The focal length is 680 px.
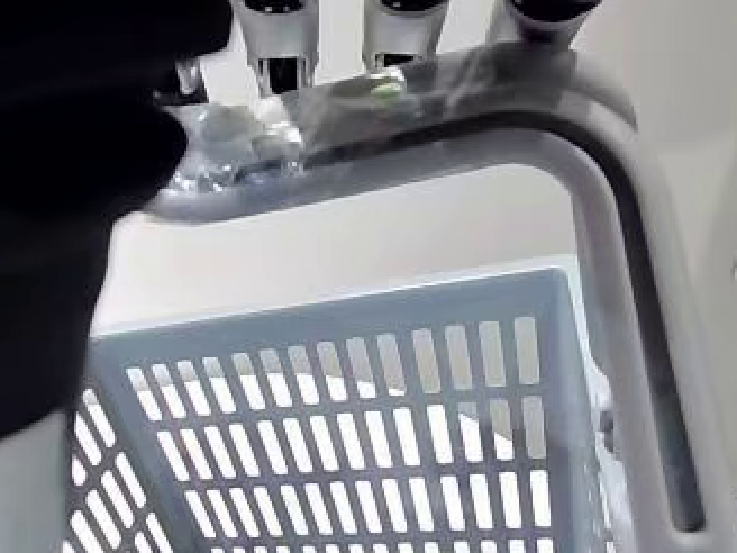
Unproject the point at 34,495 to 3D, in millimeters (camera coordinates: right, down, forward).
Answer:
(-34, 23, 67)

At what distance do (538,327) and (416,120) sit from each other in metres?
0.226

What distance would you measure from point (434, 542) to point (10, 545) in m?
0.349

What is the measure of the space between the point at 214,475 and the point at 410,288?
162 mm

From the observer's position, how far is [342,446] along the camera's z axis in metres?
0.366

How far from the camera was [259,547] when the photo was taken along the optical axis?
39.8 cm

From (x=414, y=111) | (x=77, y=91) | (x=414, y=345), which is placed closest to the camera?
(x=77, y=91)

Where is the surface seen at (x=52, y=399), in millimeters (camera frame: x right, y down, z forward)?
(-31, 12, 65)

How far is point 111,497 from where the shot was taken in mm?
352

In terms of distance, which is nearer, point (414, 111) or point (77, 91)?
point (77, 91)

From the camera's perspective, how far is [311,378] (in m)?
0.347

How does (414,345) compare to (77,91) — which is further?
(414,345)

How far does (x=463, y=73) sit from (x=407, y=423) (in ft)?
0.882

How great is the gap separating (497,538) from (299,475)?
0.362 feet

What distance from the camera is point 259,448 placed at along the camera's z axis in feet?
1.207

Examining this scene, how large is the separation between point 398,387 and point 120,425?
0.153 m

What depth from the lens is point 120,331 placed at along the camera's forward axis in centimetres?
33.5

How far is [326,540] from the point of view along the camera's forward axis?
393 millimetres

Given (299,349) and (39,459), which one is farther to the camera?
(299,349)

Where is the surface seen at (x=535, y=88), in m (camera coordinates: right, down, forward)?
(0.025, -0.029, 0.107)

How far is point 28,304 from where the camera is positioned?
5.7 centimetres

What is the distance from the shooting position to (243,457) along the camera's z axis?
0.371m

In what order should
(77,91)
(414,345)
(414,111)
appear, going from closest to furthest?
(77,91) < (414,111) < (414,345)
